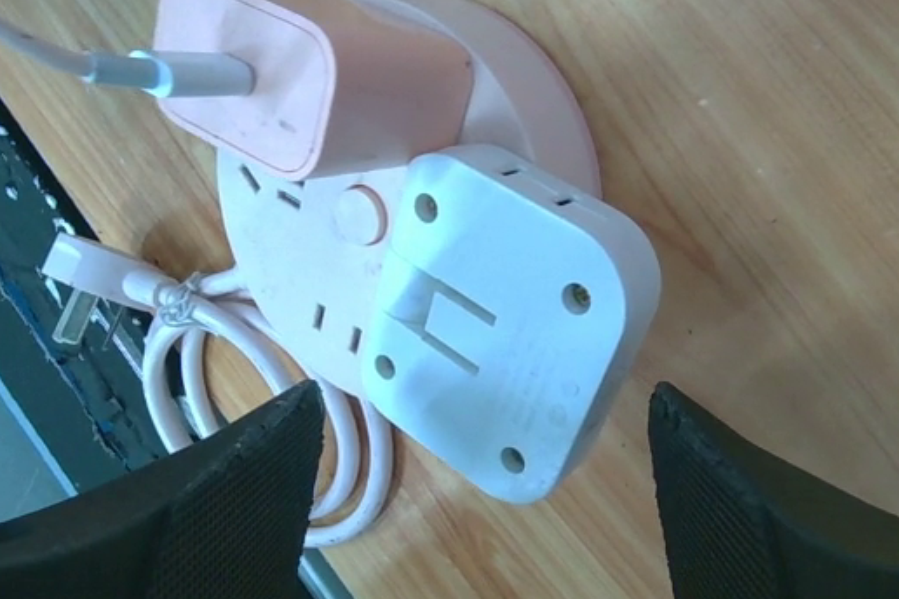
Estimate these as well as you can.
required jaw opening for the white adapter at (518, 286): 5.5 centimetres
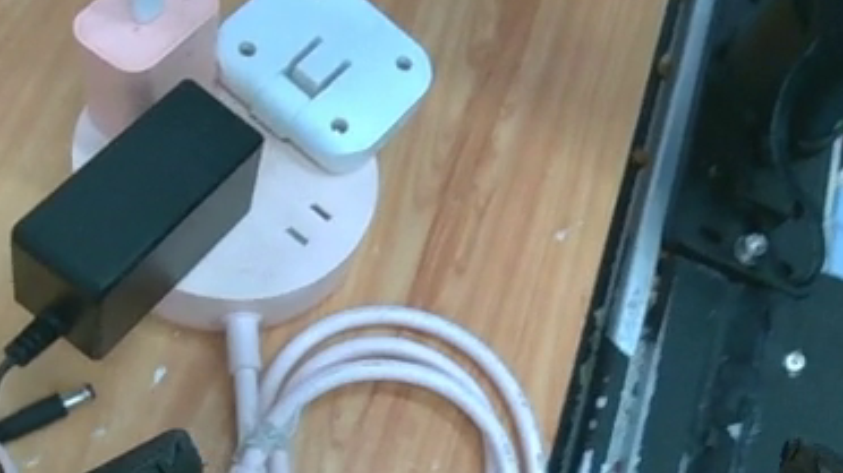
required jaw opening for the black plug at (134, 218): 4.3 centimetres
